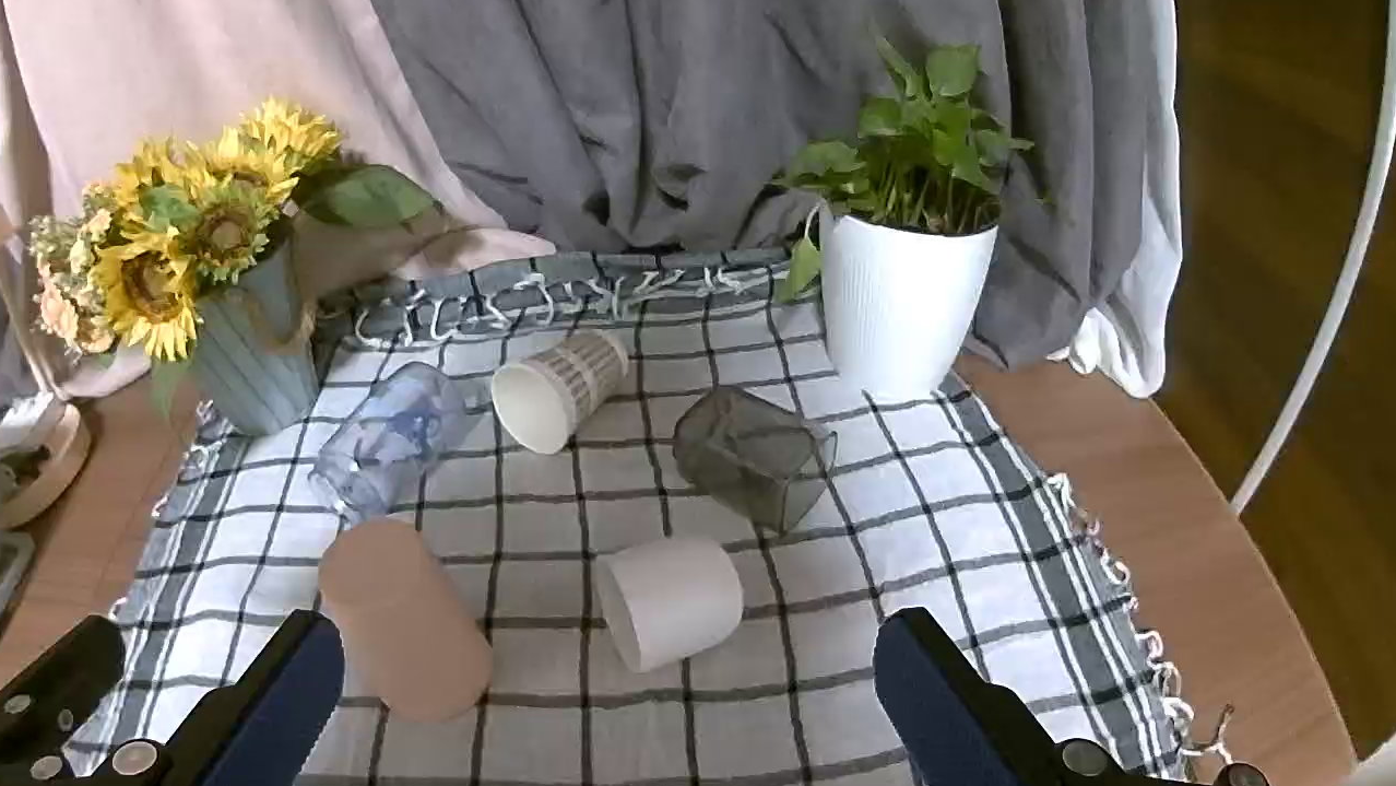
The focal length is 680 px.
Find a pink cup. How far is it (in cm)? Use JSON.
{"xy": [402, 619], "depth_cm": 29.6}
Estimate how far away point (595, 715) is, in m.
0.34
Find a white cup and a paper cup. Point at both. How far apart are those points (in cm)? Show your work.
White cup: at (669, 599), depth: about 33.0 cm
Paper cup: at (562, 390), depth: about 47.2 cm
Difference across the image: about 12.8 cm
Depth difference = 47.2 - 33.0 = 14.2 cm
Total distance = sqrt(difference across the image^2 + depth difference^2) = sqrt(12.8^2 + 14.2^2) = 19.1 cm
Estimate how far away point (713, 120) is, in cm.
50.5
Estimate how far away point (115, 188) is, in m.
0.39
